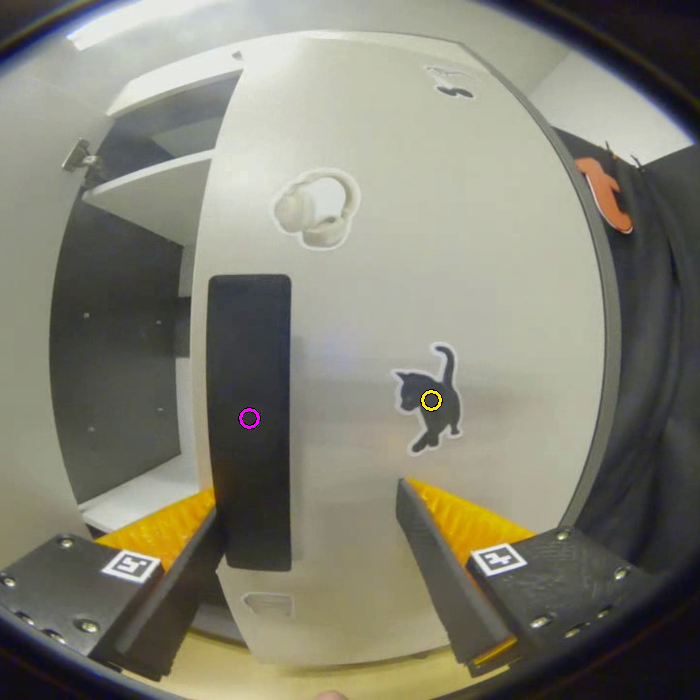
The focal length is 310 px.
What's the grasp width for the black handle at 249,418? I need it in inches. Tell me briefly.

Best guess: 1.2 in.

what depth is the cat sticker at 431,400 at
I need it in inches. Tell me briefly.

Around 5.5 in.

